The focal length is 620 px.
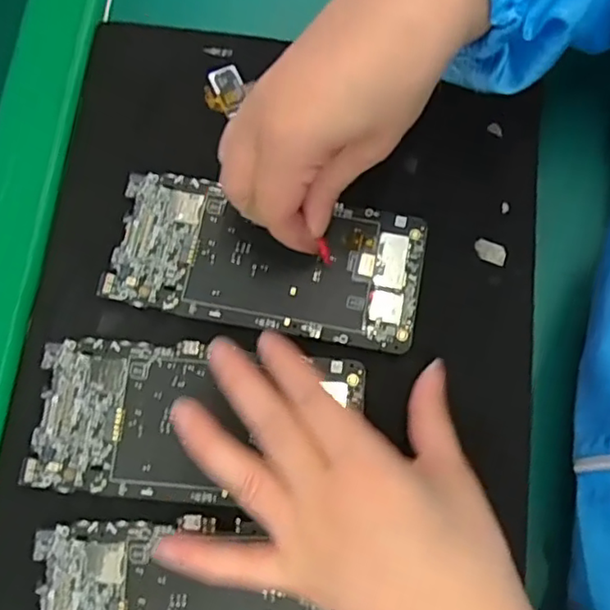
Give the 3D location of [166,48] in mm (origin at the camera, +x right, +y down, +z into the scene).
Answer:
(-79, -145, 352)

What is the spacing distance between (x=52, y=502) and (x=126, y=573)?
0.048 m

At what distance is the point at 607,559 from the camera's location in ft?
0.750

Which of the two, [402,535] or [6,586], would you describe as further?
[6,586]

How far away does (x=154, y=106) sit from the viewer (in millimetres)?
341

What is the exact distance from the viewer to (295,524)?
0.788 ft

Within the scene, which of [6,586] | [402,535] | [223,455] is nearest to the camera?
[402,535]

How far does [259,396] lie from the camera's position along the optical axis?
0.855 feet

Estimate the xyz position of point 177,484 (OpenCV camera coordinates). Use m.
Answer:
(-0.059, 0.084, 0.290)

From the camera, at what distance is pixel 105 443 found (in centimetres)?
29.4

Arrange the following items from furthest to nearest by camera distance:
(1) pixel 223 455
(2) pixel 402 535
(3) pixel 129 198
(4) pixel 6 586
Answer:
(3) pixel 129 198 → (4) pixel 6 586 → (1) pixel 223 455 → (2) pixel 402 535

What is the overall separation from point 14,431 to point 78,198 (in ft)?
0.403

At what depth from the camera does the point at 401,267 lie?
12.42 inches

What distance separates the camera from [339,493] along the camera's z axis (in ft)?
0.767

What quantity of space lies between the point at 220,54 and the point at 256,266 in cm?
12.8

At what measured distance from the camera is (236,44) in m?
0.353

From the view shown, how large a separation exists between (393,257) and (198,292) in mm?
101

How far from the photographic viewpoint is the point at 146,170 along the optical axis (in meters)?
0.329

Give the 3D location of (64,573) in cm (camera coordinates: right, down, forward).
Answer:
(-10.9, 12.1, 28.0)

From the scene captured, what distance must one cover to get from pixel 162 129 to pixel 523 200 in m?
0.197

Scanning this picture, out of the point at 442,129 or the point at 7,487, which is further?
the point at 442,129

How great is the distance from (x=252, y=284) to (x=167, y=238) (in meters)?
0.050

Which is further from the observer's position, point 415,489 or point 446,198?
point 446,198
